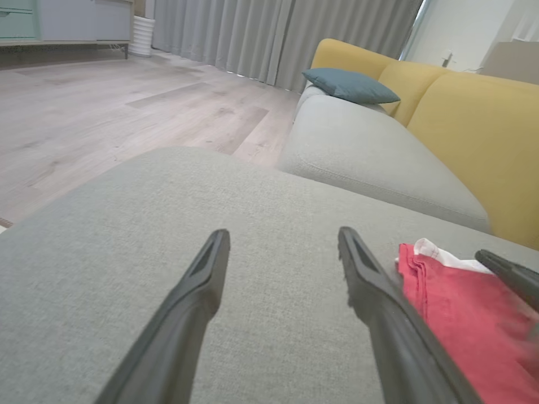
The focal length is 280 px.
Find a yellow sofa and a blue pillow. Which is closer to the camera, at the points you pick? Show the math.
Yellow sofa: pixel (514, 139), depth ≈ 75.2 cm
Blue pillow: pixel (350, 85), depth ≈ 159.8 cm
Depths: 75.2 < 159.8
Answer: yellow sofa
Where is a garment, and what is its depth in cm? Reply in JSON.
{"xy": [462, 314], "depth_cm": 21.6}
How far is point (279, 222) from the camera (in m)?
0.337
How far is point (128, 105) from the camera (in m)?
1.572
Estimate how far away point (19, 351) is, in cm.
16.8
